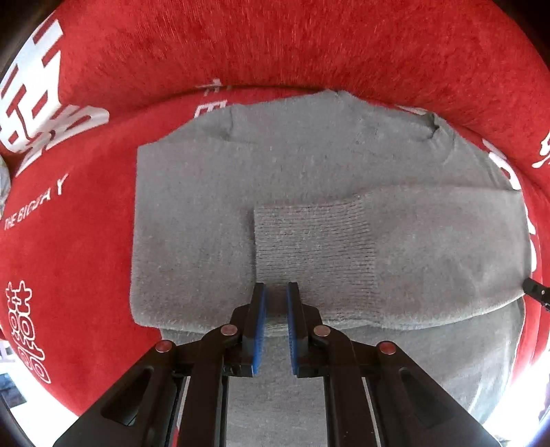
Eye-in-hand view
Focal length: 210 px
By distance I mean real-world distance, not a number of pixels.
I'm wondering how far the point at [322, 372] is from the point at [225, 285]. A rough figure will do. Write numbers in words. Eighty millimetres
What's the distance to the point at [322, 372] from the camera position? A rough figure will do. Write numbers in words. Sixty-five millimetres
What's the z-distance of the point at [249, 254] from the camera? A rough figure will do. Write numbers in words. One hundred thirty millimetres
What is the Euclidean distance between the point at [249, 254] and the point at [404, 280]? A rough figure will do. Write numbers in words. One hundred four millimetres
